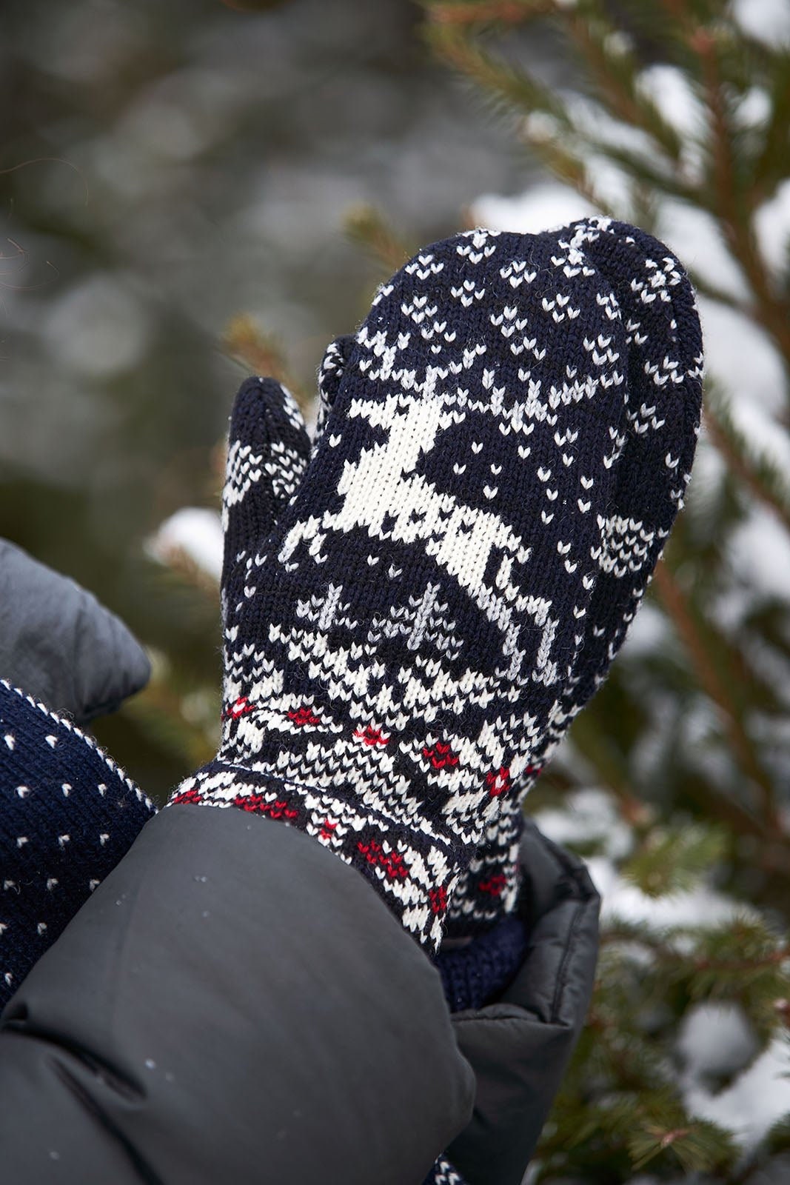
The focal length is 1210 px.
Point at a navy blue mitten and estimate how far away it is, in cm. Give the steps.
Pixel: (432, 560)
Edges: (332, 850), (551, 234)
Size in the image = √((551 - 332)² + (850 - 234)²) = 654 px
Physical size ≈ 22.0 cm
Distance = focal length × physical size / size in the image = 1210 × 22.0 / 654 = 40.7 cm
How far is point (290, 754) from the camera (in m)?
0.383
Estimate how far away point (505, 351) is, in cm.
41.3
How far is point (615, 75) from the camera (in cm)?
58.3
